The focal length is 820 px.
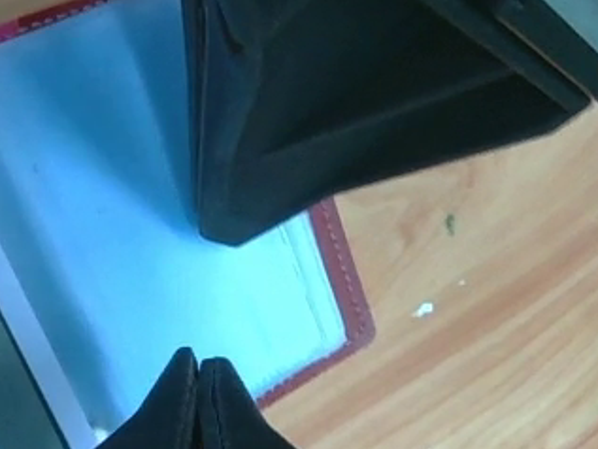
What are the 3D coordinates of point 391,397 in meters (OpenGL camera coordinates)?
(0.025, -0.047, -0.224)

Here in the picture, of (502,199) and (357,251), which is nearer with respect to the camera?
(357,251)

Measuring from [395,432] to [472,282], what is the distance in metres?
0.050

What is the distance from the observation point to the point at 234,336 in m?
0.192

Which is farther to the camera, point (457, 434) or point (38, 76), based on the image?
point (457, 434)

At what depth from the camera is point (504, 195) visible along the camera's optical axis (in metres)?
0.250

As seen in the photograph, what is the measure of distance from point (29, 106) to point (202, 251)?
0.168ft

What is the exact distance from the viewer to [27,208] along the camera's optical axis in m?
0.152

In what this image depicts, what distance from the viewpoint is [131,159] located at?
0.575ft

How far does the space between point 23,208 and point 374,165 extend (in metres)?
0.068

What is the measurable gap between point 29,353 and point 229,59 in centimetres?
6.9

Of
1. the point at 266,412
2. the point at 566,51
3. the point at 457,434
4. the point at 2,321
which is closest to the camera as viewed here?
the point at 566,51

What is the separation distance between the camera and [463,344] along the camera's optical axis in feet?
0.786

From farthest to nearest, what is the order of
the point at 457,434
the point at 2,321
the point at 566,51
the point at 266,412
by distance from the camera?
1. the point at 457,434
2. the point at 266,412
3. the point at 2,321
4. the point at 566,51

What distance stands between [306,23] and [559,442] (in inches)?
7.56

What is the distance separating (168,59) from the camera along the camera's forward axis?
7.16 inches

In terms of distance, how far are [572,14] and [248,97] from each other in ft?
0.150

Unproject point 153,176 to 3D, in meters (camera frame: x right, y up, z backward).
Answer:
(-0.032, 0.011, -0.179)

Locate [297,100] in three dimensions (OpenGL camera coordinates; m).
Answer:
(-0.001, 0.020, -0.137)

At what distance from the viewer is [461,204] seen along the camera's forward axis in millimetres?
240

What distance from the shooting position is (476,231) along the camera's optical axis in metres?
0.243

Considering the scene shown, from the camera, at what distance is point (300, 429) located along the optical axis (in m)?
0.207

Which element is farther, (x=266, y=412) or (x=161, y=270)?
(x=266, y=412)
